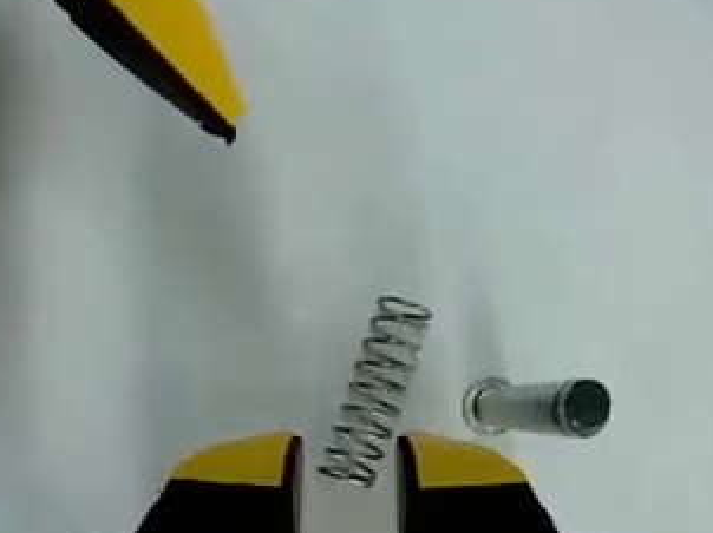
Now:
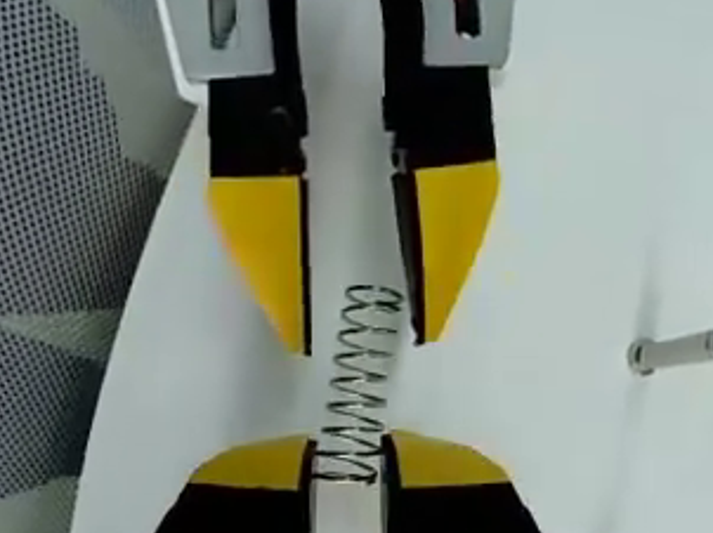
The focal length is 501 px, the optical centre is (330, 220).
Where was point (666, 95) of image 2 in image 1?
[434, 9]
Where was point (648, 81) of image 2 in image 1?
[400, 1]
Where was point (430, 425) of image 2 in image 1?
out of view
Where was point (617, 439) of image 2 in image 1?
out of view
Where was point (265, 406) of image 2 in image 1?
out of view
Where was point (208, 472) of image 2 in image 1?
on the gripper
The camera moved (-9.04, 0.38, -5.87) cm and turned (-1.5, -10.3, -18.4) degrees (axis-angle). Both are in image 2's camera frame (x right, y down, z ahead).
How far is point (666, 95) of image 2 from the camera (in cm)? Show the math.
Same point in image 1: (434, 9)
Lens distortion: too large to triangulate
Depth ≈ 22.8 cm
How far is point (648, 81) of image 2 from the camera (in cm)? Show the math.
Same point in image 1: (400, 1)
Lens distortion: too large to triangulate
Depth ≈ 23.1 cm
